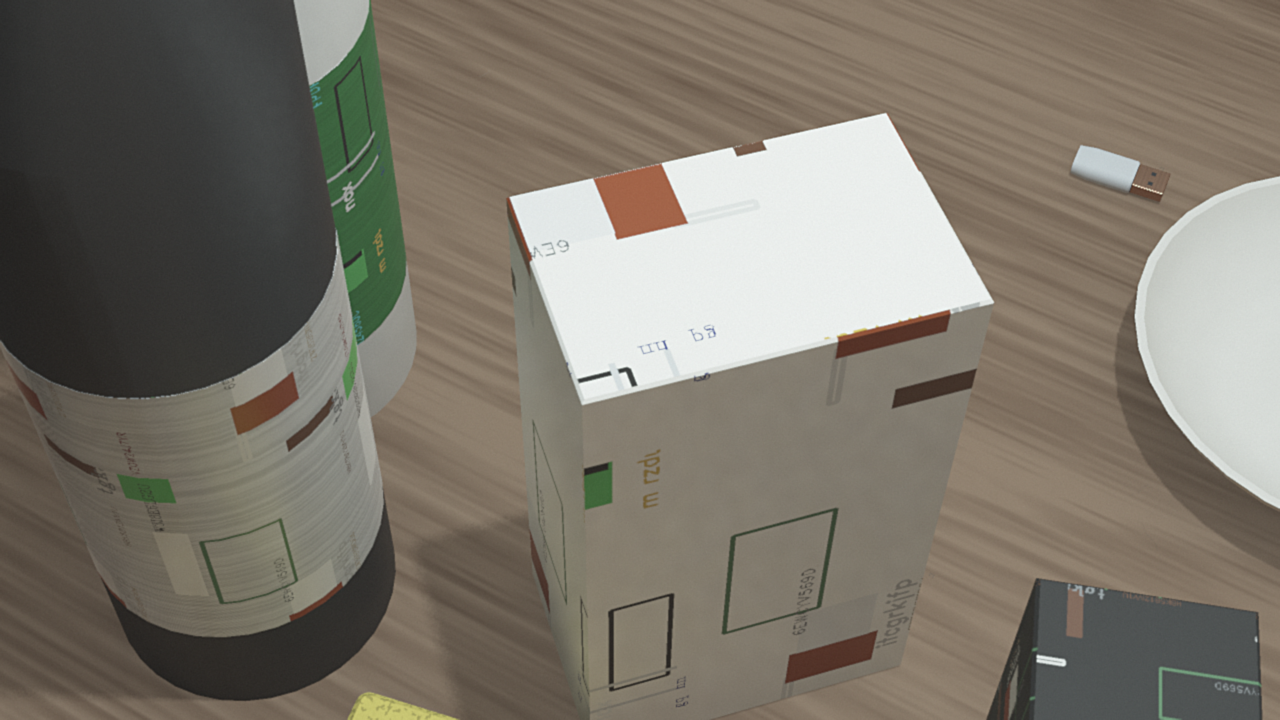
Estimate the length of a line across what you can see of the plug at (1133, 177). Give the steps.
True size ≈ 3.5 cm
Edge pixels: (1075, 159), (1165, 187)
Size in the image = √((1165 - 1075)² + (187 - 159)²) = 94 px
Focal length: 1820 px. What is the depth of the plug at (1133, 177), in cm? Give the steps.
Depth = focal length · true size / size in the image = 1820 · 3.5 / 94 = 67.8 cm
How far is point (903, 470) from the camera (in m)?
0.471
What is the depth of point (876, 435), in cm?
45.3
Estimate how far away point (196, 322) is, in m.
0.416
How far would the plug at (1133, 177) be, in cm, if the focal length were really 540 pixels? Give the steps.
Depth = focal length · true size / size in the image = 540 · 3.5 / 94 = 20.1 cm
